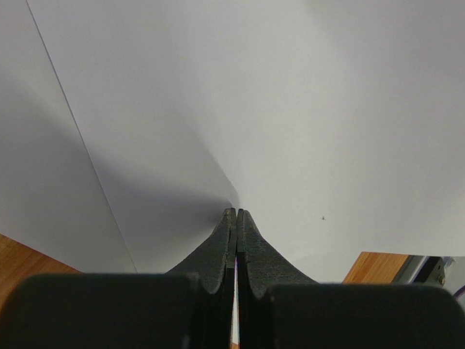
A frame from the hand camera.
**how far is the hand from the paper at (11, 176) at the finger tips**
3.5 inches.

